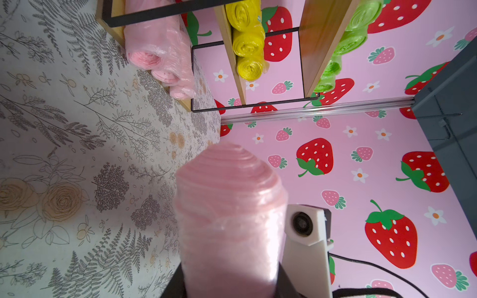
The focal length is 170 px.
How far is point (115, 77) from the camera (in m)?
0.253
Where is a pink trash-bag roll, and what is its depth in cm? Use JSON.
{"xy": [148, 45], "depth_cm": 25.2}
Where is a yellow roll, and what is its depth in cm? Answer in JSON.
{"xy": [244, 11], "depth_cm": 22.2}
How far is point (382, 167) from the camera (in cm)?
71.0
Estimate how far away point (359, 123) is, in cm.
79.6
